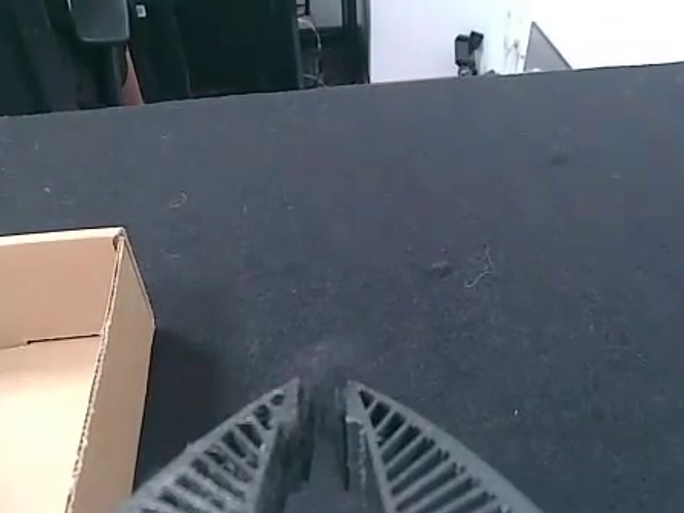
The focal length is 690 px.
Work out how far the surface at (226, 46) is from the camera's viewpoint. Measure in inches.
About 43.9 in.
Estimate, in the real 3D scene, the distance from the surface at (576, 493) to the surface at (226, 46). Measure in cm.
About 101.7 cm.
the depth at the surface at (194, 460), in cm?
About 10.6 cm.
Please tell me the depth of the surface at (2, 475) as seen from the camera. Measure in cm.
About 23.6 cm.
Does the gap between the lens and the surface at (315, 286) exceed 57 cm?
No.
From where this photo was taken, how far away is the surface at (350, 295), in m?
About 0.288 m.
